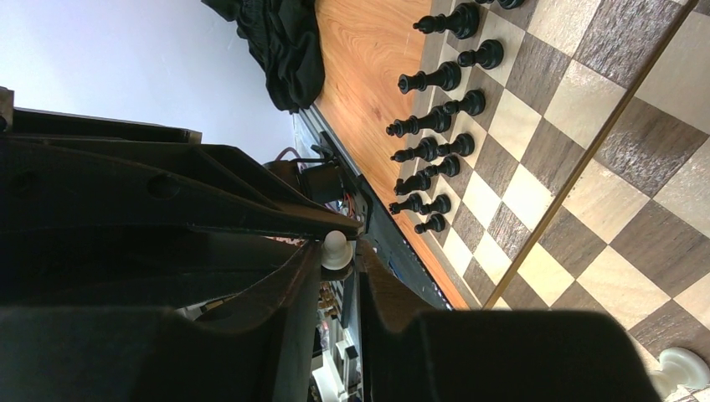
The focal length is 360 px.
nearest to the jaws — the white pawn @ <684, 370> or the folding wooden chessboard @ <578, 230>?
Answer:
the folding wooden chessboard
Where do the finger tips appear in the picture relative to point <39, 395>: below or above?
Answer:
above
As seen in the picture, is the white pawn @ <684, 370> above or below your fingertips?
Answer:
below
